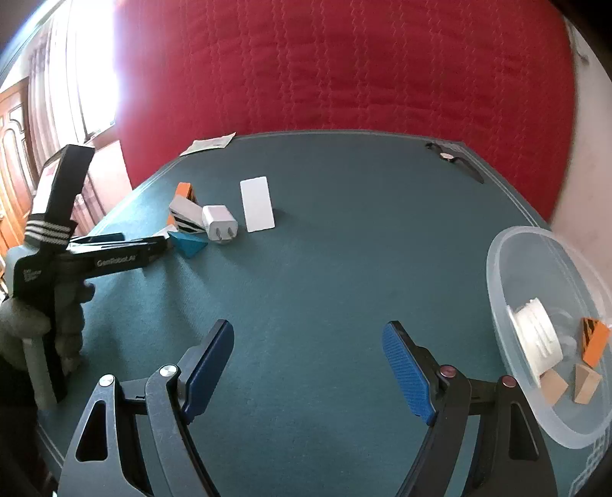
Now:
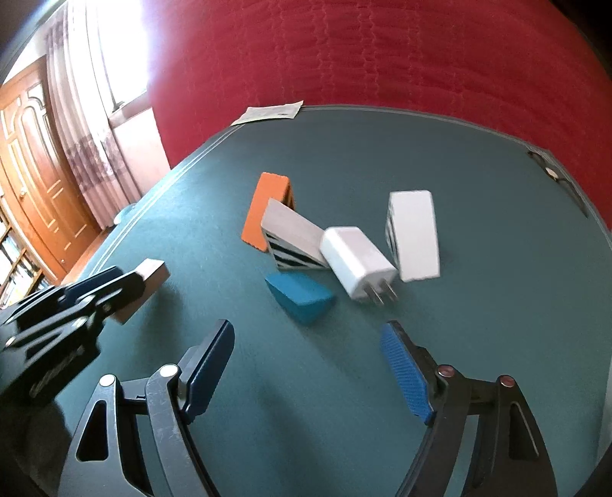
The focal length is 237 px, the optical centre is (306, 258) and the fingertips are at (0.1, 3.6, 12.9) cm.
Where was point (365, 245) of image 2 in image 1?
[222, 212]
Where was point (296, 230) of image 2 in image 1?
[190, 210]
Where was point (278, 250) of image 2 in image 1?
[179, 221]
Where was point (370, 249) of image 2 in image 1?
[224, 213]
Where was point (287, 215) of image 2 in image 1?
[185, 202]
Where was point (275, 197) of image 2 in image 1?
[182, 195]
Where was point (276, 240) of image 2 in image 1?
[177, 215]
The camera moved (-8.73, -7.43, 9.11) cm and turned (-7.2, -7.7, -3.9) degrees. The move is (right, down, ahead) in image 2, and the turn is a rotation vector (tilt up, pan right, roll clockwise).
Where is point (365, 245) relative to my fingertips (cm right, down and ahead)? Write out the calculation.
In image 1: (222, 212)
Lens distortion: too large to triangulate
Estimated depth ≈ 14.2 cm
Right of the camera = (x − centre x) × depth / focal length = (365 − 306) × 14.2 / 237 = 3.5 cm
Down from the camera = (y − centre y) × depth / focal length = (245 − 258) × 14.2 / 237 = -0.8 cm
From the fingertips = (right, down, depth) − fingertips = (3.5, -0.8, 14.2) − (0.1, 3.6, 12.9) = (3.4, -4.4, 1.3) cm
Is that point where the fingertips would close? no
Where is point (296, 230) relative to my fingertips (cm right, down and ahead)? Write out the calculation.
In image 1: (190, 210)
Lens distortion: too large to triangulate
Estimated depth ≈ 15.5 cm
Right of the camera = (x − centre x) × depth / focal length = (296 − 306) × 15.5 / 237 = -0.7 cm
Down from the camera = (y − centre y) × depth / focal length = (230 − 258) × 15.5 / 237 = -1.8 cm
From the fingertips = (right, down, depth) − fingertips = (-0.7, -1.8, 15.5) − (0.1, 3.6, 12.9) = (-0.8, -5.4, 2.6) cm
Is that point where the fingertips would close? no
